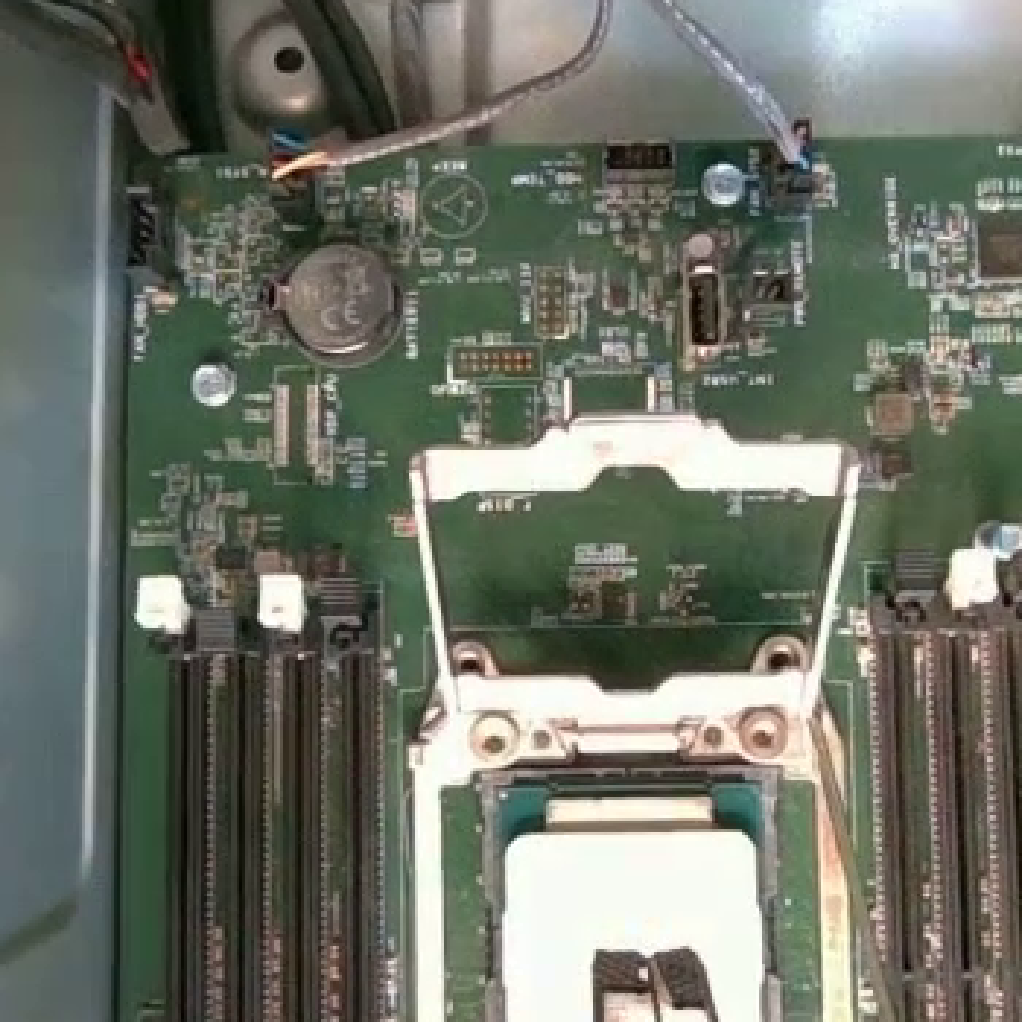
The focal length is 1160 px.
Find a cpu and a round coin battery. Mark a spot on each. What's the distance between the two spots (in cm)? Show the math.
Cpu: pixel (623, 906), depth ≈ 19.4 cm
Round coin battery: pixel (340, 302), depth ≈ 20.6 cm
Gap in the image plane ≈ 11.5 cm
Depth gap = 20.6 - 19.4 = 1.2 cm
Straight-line distance = √(gap in the image plane² + depth gap²) = √(11.5² + 1.2²) = 11.6 cm
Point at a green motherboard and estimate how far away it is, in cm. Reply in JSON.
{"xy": [959, 322], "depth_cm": 21.1}
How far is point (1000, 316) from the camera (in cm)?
21.1
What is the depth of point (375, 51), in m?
0.236
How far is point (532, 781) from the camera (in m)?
0.200
